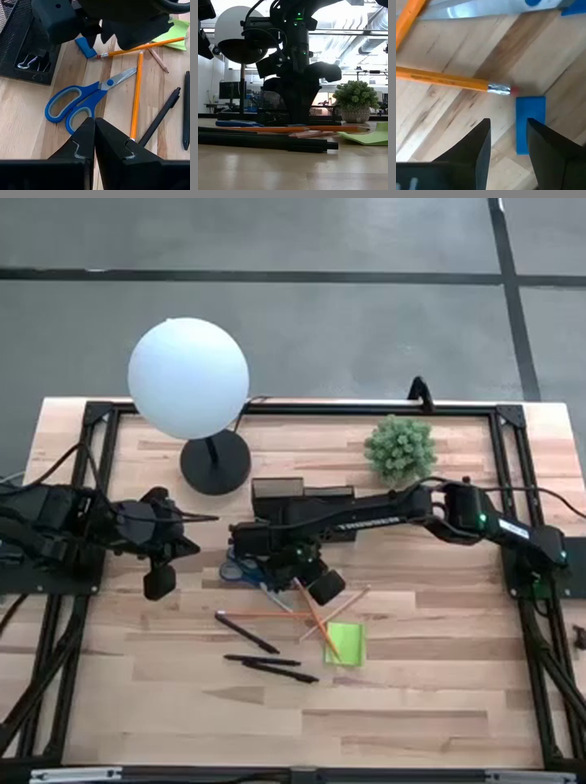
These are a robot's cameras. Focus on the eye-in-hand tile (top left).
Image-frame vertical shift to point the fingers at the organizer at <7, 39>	Up.
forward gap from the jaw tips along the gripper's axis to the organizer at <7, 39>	0.13 m.
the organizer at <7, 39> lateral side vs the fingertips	Left.
